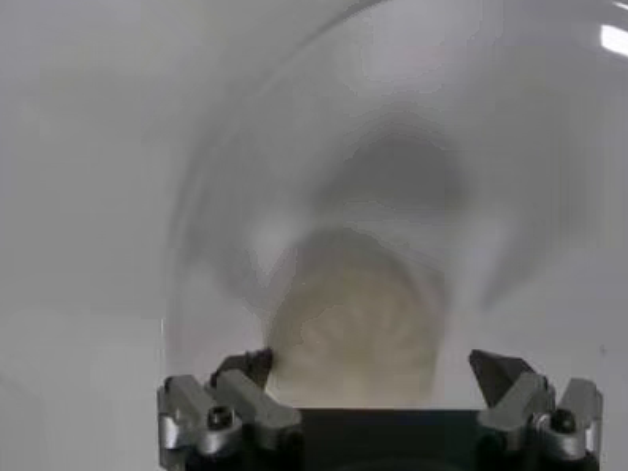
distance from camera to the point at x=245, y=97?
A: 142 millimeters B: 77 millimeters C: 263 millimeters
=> C
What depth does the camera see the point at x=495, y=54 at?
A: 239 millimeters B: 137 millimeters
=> A
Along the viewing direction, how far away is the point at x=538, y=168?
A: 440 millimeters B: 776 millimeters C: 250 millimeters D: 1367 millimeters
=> C
